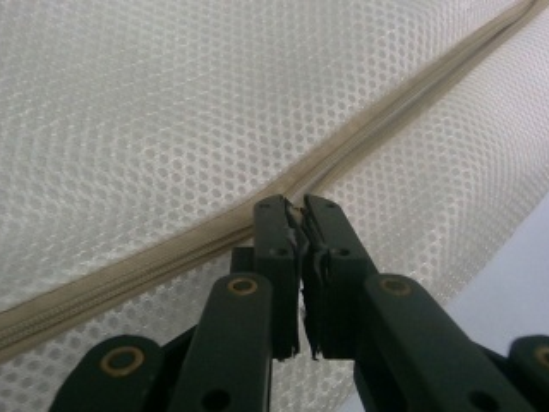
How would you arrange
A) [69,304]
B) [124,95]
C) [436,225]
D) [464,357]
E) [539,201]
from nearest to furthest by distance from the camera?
1. [464,357]
2. [69,304]
3. [124,95]
4. [436,225]
5. [539,201]

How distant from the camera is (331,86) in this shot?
14.3cm

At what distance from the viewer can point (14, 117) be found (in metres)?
0.10

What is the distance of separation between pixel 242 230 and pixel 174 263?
0.02 meters

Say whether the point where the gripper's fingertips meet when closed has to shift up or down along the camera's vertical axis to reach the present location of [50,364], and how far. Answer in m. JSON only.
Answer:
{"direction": "down", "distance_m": 0.027}

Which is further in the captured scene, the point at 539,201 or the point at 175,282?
the point at 539,201

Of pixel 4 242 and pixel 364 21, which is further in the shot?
pixel 364 21

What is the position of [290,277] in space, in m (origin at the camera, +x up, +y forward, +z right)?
(-0.014, 0.073, 0.003)

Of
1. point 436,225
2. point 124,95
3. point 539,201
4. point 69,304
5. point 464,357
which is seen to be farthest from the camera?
point 539,201

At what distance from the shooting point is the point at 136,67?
0.400 ft

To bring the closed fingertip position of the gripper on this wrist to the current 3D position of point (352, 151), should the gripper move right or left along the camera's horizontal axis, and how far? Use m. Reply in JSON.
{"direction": "right", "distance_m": 0.024}

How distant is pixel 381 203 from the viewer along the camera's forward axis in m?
0.14

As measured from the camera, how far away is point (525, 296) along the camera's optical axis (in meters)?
0.17

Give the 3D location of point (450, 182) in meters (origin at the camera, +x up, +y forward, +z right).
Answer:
(0.009, 0.151, 0.070)

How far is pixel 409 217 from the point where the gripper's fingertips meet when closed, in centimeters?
5.3

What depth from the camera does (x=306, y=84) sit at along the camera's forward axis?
0.462 ft

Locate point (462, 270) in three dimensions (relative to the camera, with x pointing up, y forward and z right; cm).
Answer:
(-2.5, 14.9, 7.4)

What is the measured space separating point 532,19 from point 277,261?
0.24 meters

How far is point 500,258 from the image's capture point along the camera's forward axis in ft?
0.54

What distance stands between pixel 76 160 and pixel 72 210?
15 mm

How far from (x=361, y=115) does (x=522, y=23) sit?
0.465 feet

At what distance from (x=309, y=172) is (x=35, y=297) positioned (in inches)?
3.19

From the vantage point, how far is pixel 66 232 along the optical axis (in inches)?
3.98

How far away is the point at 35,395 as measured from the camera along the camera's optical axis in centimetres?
7.6

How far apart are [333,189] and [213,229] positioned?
0.143 ft

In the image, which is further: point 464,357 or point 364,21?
point 364,21

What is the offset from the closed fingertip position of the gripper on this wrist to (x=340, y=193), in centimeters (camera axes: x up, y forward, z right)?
(1.1, 1.1, 1.7)
